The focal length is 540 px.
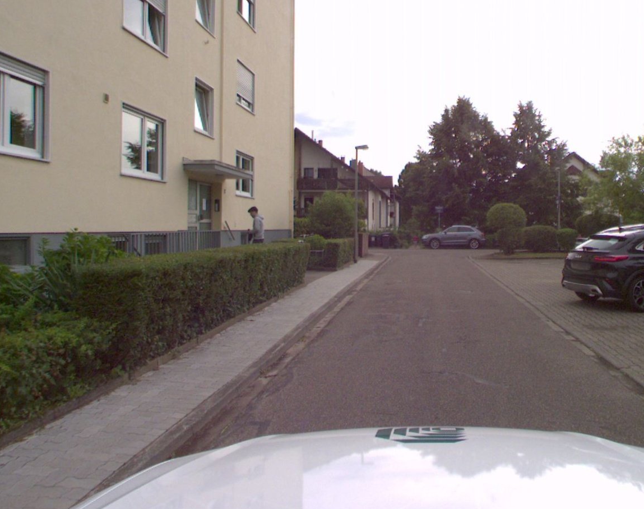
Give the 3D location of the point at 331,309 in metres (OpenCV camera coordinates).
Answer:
(0.26, 1.01, 10.35)

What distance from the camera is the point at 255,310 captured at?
9.32 metres

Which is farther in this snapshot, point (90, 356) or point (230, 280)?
point (230, 280)

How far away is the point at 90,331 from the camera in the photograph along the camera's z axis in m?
5.15

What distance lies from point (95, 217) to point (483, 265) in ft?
45.7

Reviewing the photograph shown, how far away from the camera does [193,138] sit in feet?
46.8

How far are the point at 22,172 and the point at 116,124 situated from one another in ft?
8.63

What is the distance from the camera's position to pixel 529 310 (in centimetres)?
945

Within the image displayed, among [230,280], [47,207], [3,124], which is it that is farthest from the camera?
[47,207]

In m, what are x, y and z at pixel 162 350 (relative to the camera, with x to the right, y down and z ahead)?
(-1.60, 0.98, 6.17)

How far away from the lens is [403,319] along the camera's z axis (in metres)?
8.74

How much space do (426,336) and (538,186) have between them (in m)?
31.9

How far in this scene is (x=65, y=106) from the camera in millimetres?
9391

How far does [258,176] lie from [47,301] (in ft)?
45.2

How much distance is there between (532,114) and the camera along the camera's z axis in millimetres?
39148

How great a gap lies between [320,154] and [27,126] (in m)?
46.3

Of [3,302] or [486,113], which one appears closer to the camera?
[3,302]

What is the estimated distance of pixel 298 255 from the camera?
11.8 meters

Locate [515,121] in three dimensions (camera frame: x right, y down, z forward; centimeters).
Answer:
(1517, -1018, 3981)

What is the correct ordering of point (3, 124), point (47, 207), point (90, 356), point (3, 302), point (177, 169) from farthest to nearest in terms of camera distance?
point (177, 169)
point (47, 207)
point (3, 124)
point (3, 302)
point (90, 356)

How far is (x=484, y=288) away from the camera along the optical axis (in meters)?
12.8

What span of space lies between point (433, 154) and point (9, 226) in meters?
35.3

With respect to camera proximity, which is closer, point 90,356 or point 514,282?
point 90,356
